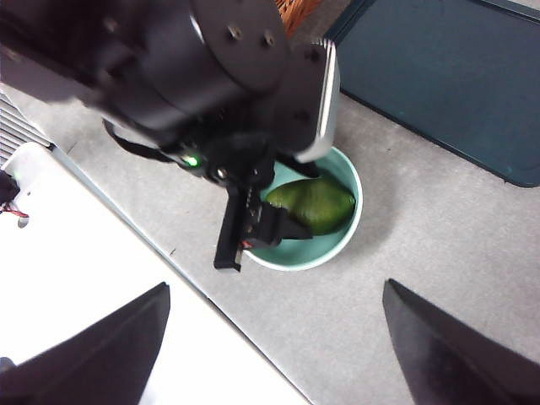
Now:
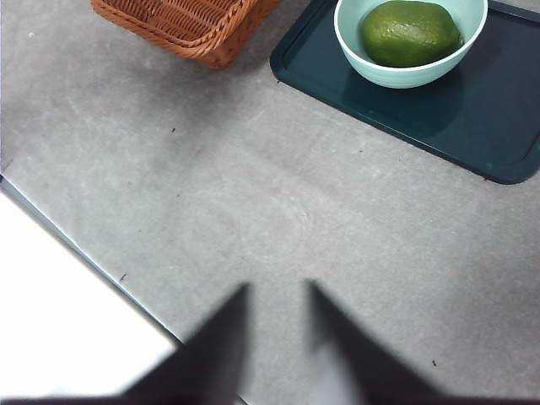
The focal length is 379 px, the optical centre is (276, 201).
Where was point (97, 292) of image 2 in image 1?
[150, 263]
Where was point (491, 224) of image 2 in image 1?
[506, 223]
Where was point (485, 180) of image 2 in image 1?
[505, 182]
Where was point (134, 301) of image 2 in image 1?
[182, 273]
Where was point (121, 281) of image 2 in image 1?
[170, 255]
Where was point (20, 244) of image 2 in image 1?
[84, 218]
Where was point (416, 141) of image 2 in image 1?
[442, 143]
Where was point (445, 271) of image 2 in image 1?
[459, 263]
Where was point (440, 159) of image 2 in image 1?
[463, 160]
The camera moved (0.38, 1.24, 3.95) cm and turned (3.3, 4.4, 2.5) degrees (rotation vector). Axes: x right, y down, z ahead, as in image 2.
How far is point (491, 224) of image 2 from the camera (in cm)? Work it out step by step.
In image 1: (506, 223)
Lens distortion: small
Without the rotation = (506, 223) rotated by (-3.3, -4.4, -2.5) degrees = (470, 235)
Disparity in x = 470 − 491 = -21 px
Pixels from centre = 470 − 276 = 194 px
Depth = (focal length × move right − pixels from centre × move ahead) / disparity = (379 × 0.38 − 194 × 3.95) / (-21) = (144.02 − 766.3) / (-21) = -622.28 / (-21) = 29.6 cm
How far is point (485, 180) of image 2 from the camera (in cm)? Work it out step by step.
In image 1: (505, 182)
Lens distortion: small
Without the rotation = (505, 182) rotated by (-3.3, -4.4, -2.5) degrees = (466, 195)
Disparity in x = 466 − 485 = -19 px
Pixels from centre = 466 − 276 = 190 px
Depth = (focal length × move right − pixels from centre × move ahead) / disparity = (379 × 0.38 − 190 × 3.95) / (-19) = (144.02 − 750.5) / (-19) = -606.48 / (-19) = 31.9 cm
